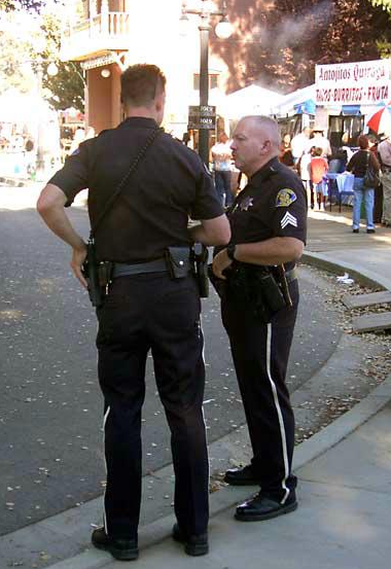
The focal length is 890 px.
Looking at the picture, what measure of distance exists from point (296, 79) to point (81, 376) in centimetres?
2992

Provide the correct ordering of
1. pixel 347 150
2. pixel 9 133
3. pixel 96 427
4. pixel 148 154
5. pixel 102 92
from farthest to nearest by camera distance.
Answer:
pixel 9 133 > pixel 102 92 > pixel 347 150 > pixel 96 427 > pixel 148 154

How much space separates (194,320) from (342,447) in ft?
5.61

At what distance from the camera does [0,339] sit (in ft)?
24.7

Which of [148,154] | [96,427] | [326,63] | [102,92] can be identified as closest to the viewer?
[148,154]

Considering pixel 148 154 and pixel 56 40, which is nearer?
pixel 148 154

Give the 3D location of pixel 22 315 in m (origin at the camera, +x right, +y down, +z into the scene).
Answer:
(-1.67, 0.30, 8.59)

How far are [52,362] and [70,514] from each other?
9.07ft

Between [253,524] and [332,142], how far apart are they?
19.6 meters

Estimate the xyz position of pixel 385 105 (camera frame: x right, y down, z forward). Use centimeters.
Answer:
(400, -378, 1883)

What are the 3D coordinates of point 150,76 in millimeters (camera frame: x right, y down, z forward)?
(-180, -836, 3587)

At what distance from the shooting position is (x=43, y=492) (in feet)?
14.4

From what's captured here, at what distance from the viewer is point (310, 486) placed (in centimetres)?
441

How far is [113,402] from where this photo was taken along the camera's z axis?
3.66 meters

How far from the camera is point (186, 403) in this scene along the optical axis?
145 inches

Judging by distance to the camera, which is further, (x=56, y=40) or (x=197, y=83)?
(x=56, y=40)

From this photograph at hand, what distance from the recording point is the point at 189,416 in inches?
145

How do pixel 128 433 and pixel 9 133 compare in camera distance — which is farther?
pixel 9 133

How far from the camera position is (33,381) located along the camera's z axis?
6.30m

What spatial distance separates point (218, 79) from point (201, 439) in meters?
32.1

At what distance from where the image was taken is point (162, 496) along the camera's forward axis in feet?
14.4

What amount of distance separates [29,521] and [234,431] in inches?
65.5

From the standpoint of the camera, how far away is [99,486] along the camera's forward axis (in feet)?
14.8
